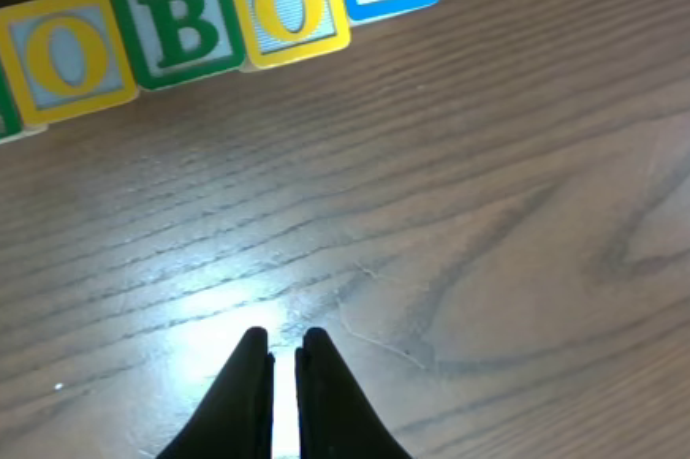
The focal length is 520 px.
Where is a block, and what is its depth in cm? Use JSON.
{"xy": [173, 2], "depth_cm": 13.3}
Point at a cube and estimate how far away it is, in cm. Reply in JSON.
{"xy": [57, 38], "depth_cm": 12.8}
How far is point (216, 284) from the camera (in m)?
0.179
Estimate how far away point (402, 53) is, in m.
0.182
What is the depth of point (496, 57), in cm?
19.0
